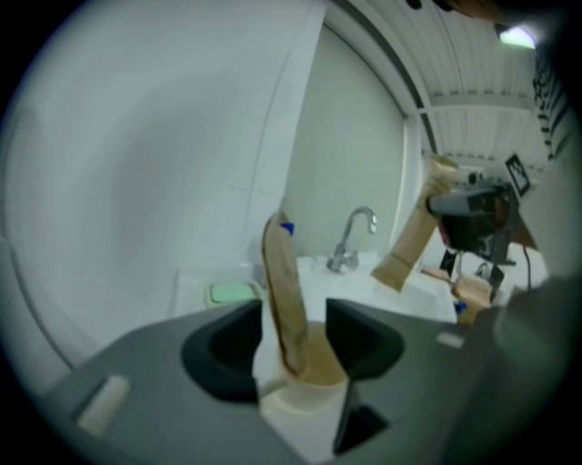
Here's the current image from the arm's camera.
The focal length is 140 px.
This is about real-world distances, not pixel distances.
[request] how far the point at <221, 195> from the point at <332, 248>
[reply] 0.670 m
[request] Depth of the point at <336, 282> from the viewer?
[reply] 0.454 m
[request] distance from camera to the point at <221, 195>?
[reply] 0.296 m
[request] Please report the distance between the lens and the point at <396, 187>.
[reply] 1.237 m
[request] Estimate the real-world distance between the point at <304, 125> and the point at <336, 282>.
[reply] 0.674 m
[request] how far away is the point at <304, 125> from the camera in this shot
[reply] 0.528 m
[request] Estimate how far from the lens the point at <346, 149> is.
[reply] 0.697 m
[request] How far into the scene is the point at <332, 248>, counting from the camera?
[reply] 0.798 m
